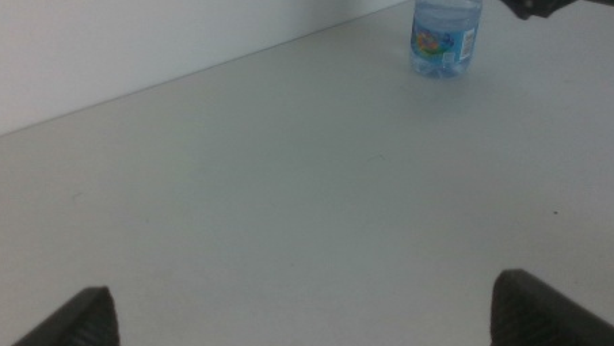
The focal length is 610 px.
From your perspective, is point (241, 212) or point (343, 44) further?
point (343, 44)

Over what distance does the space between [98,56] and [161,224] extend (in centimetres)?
19.3

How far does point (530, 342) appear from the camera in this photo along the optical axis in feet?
0.336

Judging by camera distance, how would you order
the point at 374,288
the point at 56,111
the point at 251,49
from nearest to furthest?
the point at 374,288, the point at 56,111, the point at 251,49

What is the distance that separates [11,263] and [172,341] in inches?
6.34

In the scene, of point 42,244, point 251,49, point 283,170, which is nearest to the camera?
point 42,244

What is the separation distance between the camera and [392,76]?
0.656 meters

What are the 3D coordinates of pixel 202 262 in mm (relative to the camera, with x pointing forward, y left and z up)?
(492, 84, -72)

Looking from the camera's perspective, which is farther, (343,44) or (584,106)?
(343,44)

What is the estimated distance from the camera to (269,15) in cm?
66.5

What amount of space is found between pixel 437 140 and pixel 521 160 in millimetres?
77

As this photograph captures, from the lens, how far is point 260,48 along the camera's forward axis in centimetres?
68.9

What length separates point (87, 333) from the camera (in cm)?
10.0

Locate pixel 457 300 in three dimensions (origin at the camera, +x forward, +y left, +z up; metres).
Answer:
(0.458, -0.112, -0.095)

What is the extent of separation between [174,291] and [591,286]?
31.4 cm

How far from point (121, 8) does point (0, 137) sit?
18.0 cm

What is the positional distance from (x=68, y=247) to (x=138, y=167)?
0.331ft

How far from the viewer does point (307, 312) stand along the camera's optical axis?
1.495 ft

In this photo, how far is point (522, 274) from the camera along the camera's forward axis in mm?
114

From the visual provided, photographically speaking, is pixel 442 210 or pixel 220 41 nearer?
pixel 442 210

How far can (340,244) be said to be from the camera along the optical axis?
19.66 inches

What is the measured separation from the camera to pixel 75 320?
0.098 meters

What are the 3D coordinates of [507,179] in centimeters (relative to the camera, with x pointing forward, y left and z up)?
(54.4, -17.6, -0.6)
